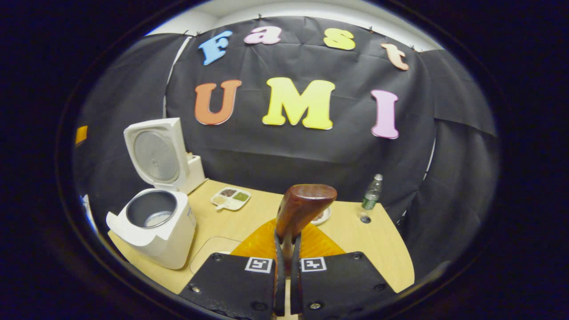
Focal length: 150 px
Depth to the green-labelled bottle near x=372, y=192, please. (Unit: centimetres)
47.8 cm
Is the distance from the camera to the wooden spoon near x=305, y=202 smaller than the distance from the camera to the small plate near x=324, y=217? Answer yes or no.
Yes
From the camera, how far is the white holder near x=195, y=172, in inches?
25.0 in
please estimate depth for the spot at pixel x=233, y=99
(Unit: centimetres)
68.8 cm
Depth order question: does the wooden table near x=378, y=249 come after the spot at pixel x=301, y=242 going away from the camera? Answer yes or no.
Yes
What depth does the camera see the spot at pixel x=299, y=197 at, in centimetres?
7.9 cm
